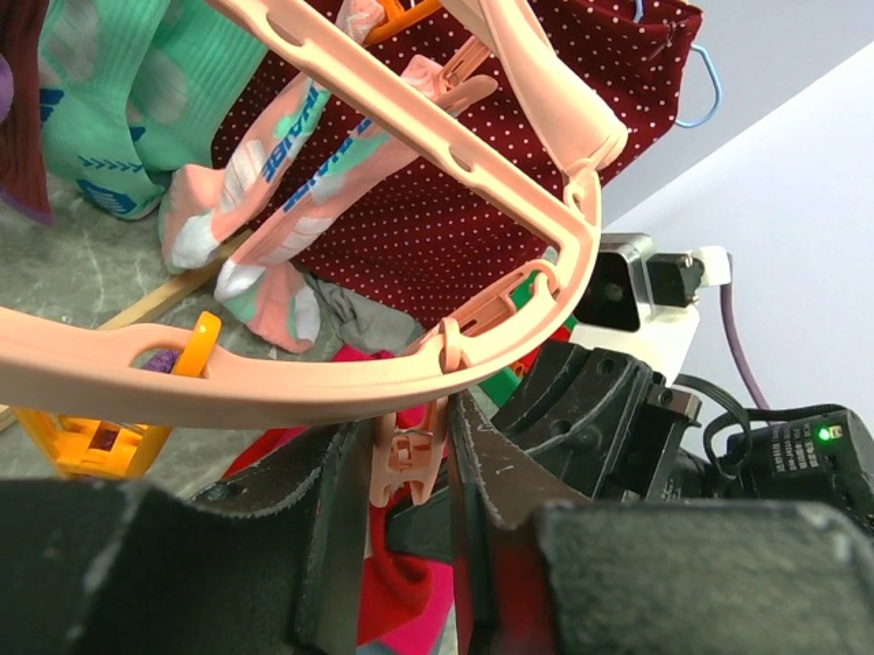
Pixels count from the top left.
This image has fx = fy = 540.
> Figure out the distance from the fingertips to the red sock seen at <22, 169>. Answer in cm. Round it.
Around 40 cm, I'd say.
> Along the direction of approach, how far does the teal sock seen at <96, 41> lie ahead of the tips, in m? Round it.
About 0.27 m along the axis.
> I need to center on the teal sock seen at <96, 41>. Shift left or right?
Confirmed: left.
